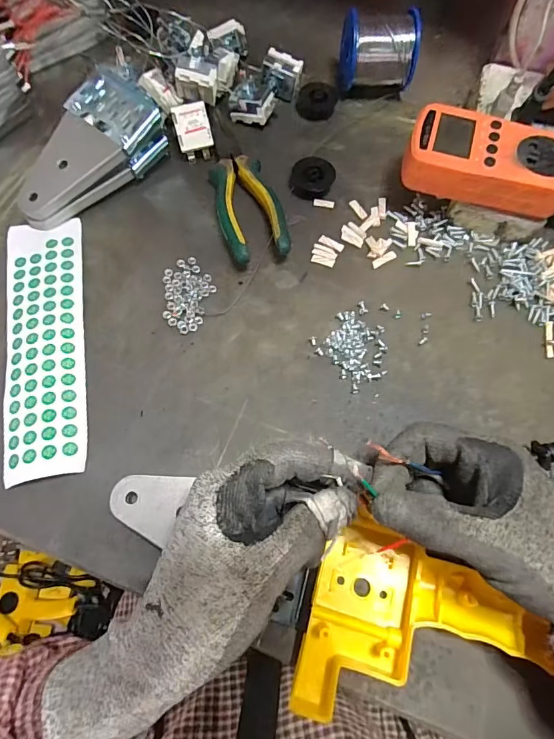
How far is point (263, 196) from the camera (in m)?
0.366
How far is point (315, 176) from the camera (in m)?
0.375
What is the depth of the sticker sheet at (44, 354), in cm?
32.2
